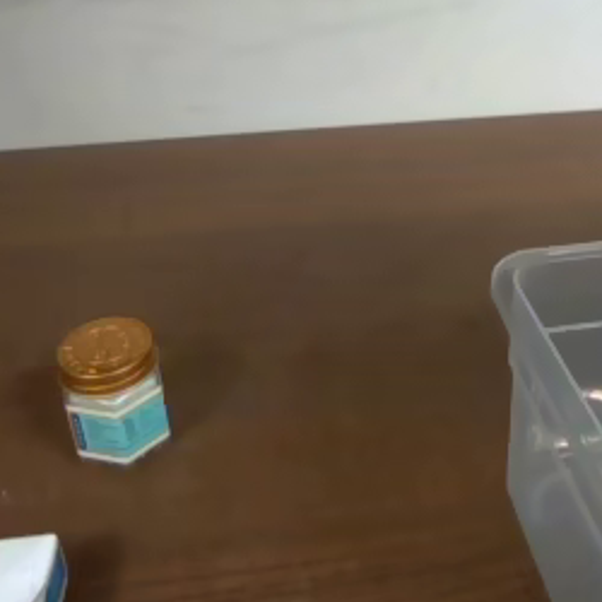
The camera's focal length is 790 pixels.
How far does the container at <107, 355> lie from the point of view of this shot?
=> 308 millimeters
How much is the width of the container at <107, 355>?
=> 36 millimeters
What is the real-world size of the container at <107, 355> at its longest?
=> 60 millimeters
